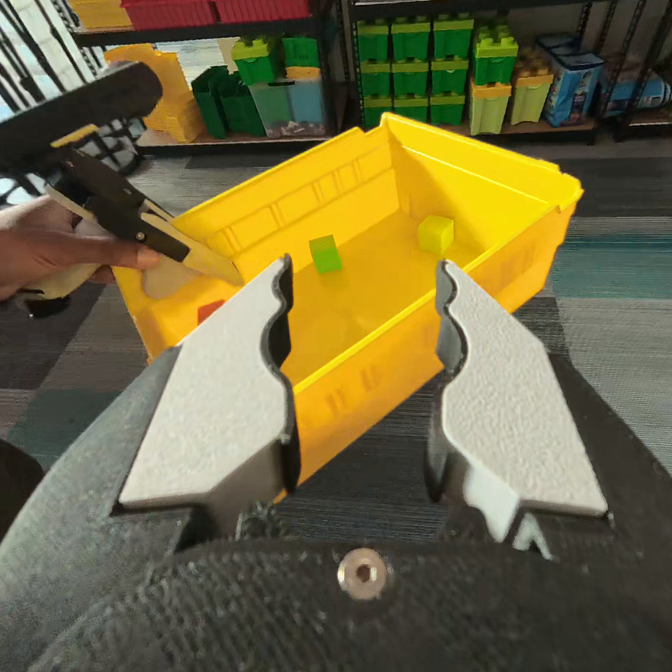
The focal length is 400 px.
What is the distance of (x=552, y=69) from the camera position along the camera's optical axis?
177.4 centimetres

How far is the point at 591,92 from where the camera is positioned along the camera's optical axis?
1.74 meters

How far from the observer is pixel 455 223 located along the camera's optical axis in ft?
1.20

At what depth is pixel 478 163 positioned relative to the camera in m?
0.31

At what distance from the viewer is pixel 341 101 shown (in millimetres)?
2144

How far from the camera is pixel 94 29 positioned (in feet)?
6.06

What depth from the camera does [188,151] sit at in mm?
2327

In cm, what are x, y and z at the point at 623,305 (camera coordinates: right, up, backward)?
(103.2, 11.7, -135.2)

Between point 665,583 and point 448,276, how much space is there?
0.08 metres

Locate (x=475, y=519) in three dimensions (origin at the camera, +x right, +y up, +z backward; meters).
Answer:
(0.021, -0.026, -0.061)

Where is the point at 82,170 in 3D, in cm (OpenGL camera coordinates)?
(-17.0, 11.5, -27.8)

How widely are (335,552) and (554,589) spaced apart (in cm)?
2.7

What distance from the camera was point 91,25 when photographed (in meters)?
1.84

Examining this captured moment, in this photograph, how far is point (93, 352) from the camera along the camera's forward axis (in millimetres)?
1599
